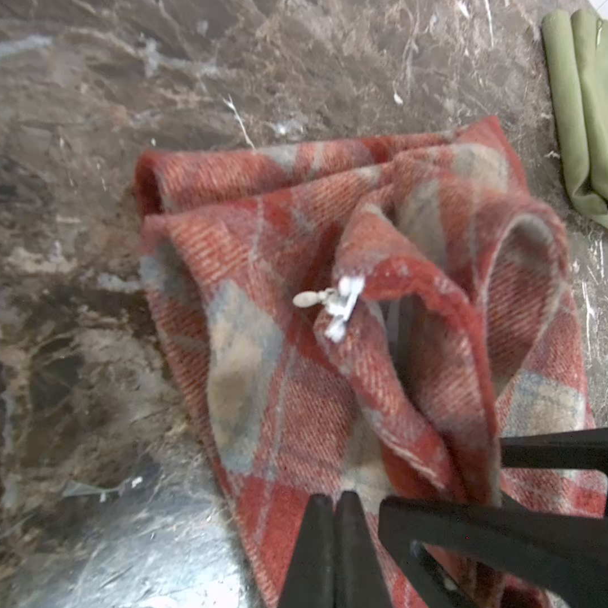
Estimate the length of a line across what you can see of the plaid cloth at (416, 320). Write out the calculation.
True span ≈ 13.1 cm
Edges: (180, 388), (567, 277)
Span in the image = √((567 - 180)² + (388 - 277)²) = 403 px
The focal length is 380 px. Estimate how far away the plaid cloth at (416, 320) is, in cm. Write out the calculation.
Depth = focal length · true span / span in the image = 380 · 13.1 / 403 = 12.4 cm
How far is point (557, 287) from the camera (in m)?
0.126
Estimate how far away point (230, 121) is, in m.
0.148
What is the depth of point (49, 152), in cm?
11.1
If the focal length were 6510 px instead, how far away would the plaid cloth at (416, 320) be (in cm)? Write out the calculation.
Depth = focal length · true span / span in the image = 6510 · 13.1 / 403 = 211.6 cm
